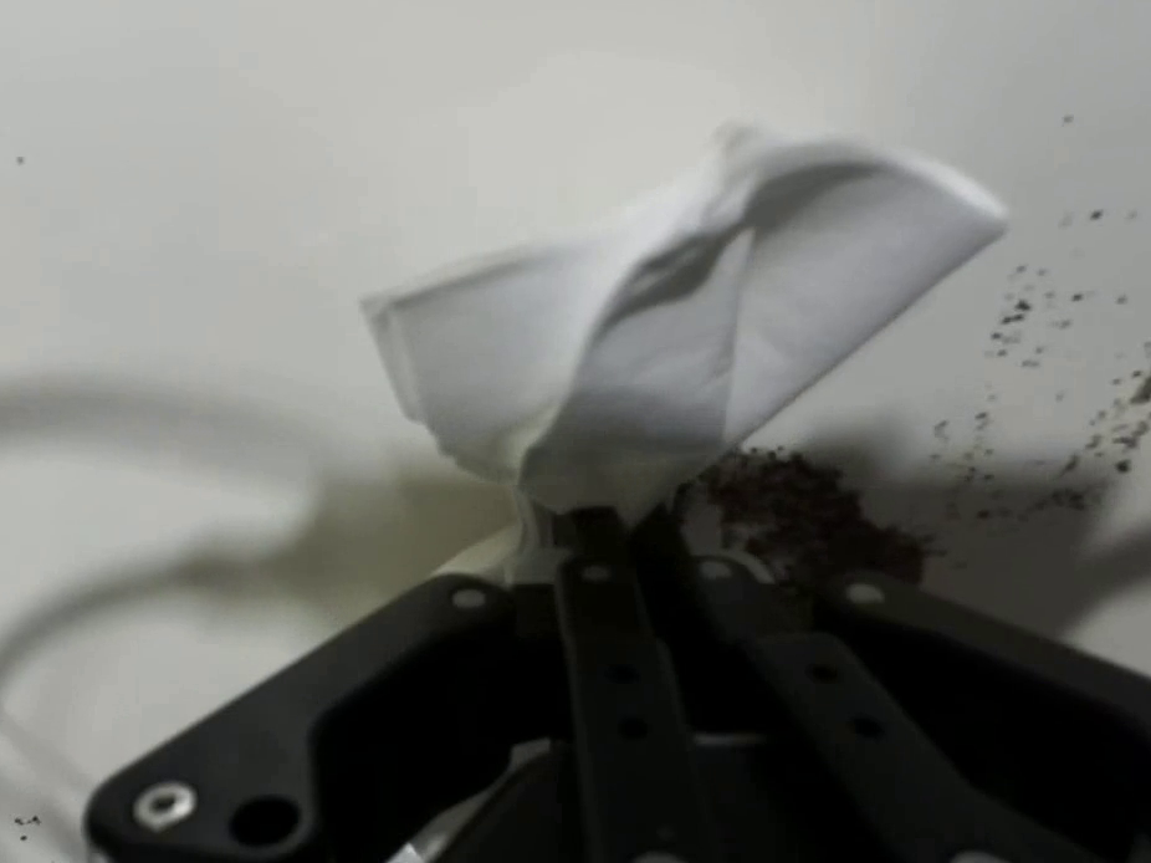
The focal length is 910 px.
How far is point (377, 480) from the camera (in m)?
0.17
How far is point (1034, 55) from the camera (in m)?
0.14
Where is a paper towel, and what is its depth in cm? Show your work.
Location: (637, 340)
Edge pixels: (437, 439), (980, 186)
Size in the image = √((980 − 437)² + (439 − 186)²) = 599 px
Real size ≈ 9.2 cm
Distance = focal length × real size / size in the image = 910 × 9.2 / 599 = 14.0 cm
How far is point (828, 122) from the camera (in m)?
0.14
